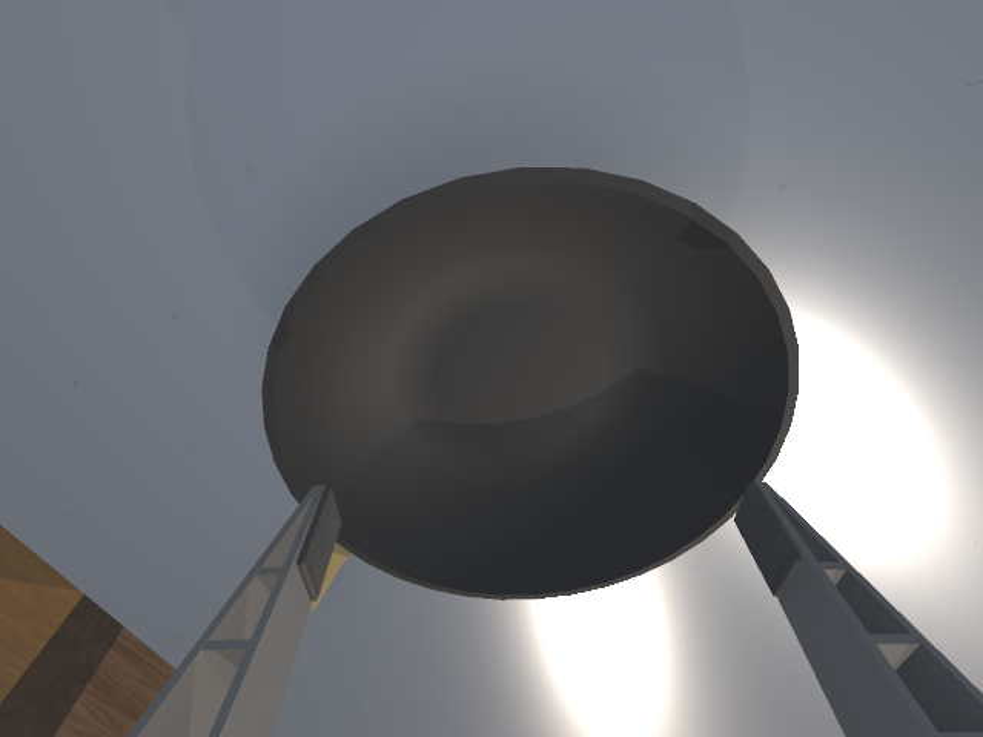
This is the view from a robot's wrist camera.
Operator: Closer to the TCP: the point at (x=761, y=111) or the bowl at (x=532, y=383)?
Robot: The bowl at (x=532, y=383).
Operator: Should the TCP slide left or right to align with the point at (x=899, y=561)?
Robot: Right.
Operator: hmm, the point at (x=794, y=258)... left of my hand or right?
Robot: Right.
